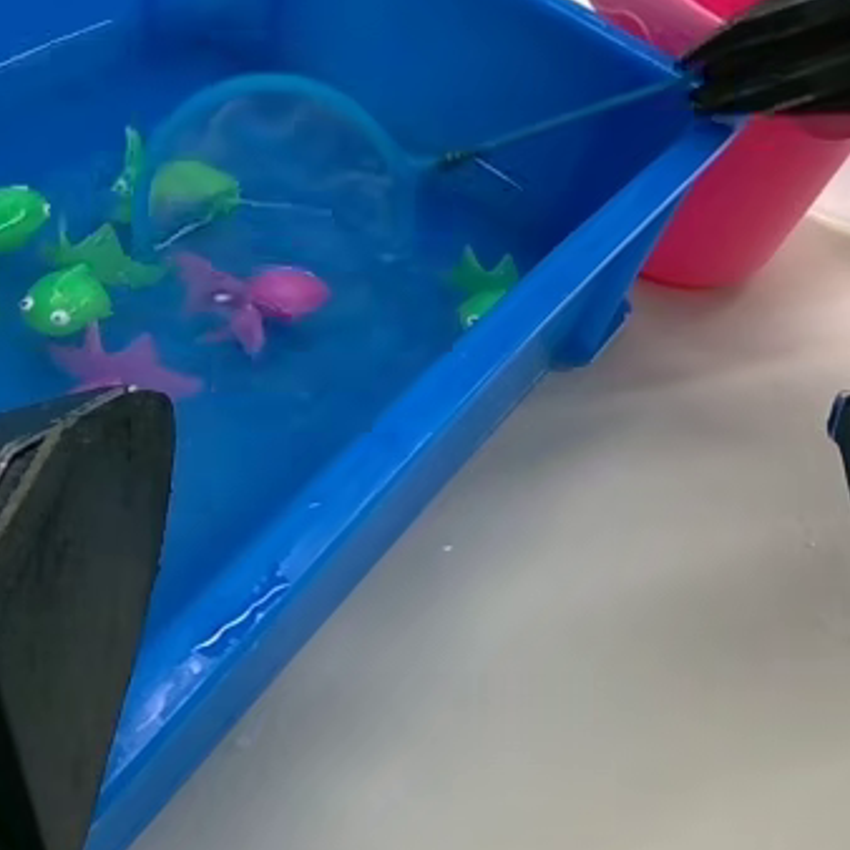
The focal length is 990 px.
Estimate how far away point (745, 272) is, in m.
0.341
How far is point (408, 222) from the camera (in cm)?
29.1
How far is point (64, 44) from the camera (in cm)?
28.7
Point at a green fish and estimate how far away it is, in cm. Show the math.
Location: (64, 298)
Edges: (29, 323), (99, 282)
Size in the image = sqrt((99 - 29)^2 + (323 - 282)^2) = 81 px
Actual size ≈ 1.8 cm
Distance from the camera = focal length * actual size / size in the image = 990 * 1.8 / 81 = 22.0 cm
